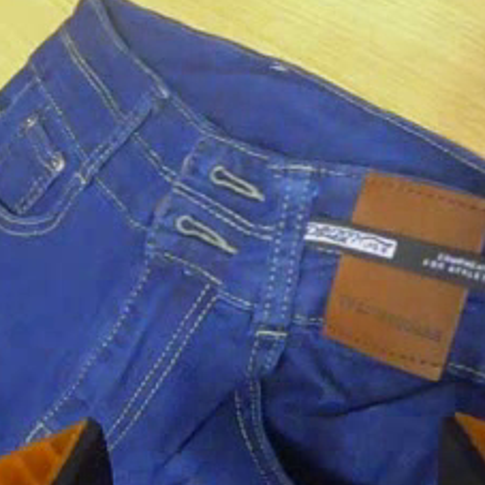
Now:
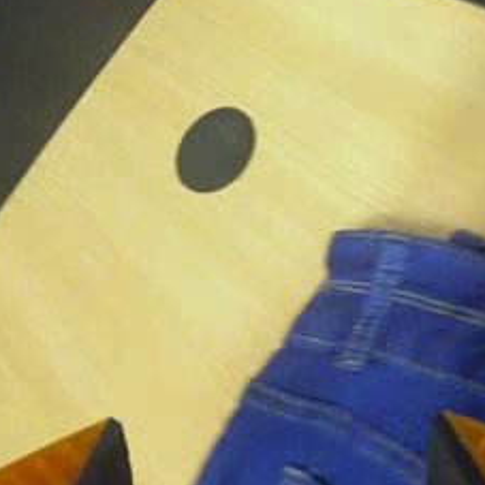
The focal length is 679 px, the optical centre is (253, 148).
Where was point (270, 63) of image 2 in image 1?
out of view
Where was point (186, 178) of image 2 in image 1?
out of view
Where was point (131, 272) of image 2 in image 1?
out of view
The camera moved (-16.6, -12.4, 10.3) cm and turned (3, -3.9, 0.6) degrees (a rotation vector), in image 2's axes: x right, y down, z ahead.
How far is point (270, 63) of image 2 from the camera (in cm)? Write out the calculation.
Same point in image 1: out of view, so can't triangulate
Estimated depth ≈ 37.8 cm
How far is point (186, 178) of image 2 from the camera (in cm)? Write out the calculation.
Same point in image 1: out of view, so can't triangulate
Estimated depth ≈ 36.9 cm
